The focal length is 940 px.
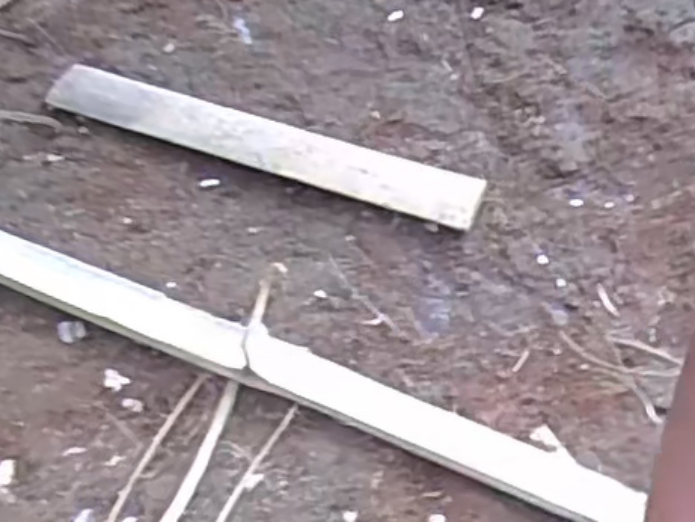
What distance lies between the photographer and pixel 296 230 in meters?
0.665

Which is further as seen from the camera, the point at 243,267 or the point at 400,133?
the point at 400,133

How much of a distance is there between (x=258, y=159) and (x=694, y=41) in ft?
1.233

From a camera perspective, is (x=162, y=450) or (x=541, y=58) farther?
(x=541, y=58)

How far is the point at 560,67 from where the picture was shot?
752 mm

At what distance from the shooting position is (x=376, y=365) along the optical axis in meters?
0.600

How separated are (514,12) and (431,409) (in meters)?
0.391

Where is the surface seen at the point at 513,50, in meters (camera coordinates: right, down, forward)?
(0.135, -0.172, 0.767)

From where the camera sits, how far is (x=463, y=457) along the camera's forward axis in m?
0.549

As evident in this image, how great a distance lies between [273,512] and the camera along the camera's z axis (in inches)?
21.26

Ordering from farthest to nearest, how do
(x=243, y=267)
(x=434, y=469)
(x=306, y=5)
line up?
1. (x=306, y=5)
2. (x=243, y=267)
3. (x=434, y=469)

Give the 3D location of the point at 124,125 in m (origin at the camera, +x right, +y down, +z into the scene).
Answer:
(-0.167, -0.101, 0.704)

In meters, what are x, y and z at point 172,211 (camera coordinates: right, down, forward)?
(-0.126, -0.035, 0.678)

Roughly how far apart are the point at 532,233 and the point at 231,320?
22.0 cm

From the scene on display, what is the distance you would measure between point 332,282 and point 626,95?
288 mm

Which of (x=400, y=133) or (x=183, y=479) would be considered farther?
(x=400, y=133)

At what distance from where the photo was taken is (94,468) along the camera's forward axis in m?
0.560

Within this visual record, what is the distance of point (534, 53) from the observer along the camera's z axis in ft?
2.514

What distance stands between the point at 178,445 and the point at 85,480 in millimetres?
57

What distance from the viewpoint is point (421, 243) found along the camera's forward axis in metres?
0.654

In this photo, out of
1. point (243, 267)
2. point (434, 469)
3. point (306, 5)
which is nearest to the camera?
point (434, 469)

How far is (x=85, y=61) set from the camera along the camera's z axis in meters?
0.758

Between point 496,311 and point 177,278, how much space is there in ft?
0.716
